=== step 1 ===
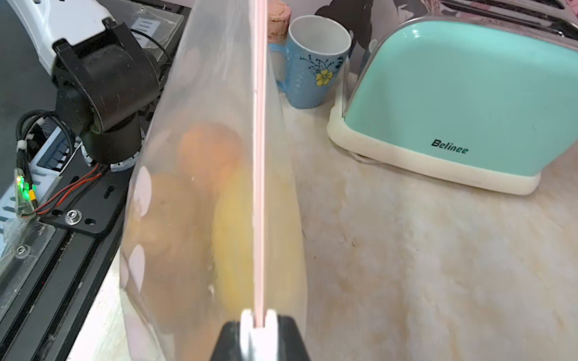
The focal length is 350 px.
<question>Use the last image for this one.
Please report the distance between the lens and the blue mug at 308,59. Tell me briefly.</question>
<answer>42.4 cm from the camera.</answer>
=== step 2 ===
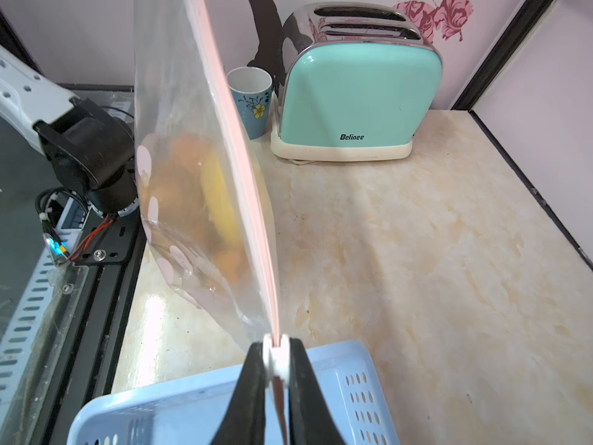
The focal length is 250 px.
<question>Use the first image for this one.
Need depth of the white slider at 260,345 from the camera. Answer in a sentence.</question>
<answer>It's 8.7 cm away.</answer>
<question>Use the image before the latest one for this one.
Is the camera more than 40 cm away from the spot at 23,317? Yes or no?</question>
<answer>No.</answer>
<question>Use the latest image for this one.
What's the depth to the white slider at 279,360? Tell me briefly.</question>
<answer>Maybe 8.4 cm.</answer>
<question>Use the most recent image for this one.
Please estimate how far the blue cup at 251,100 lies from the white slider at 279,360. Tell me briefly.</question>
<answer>41.0 cm or so.</answer>
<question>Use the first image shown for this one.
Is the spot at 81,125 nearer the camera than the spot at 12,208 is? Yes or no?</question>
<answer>Yes.</answer>
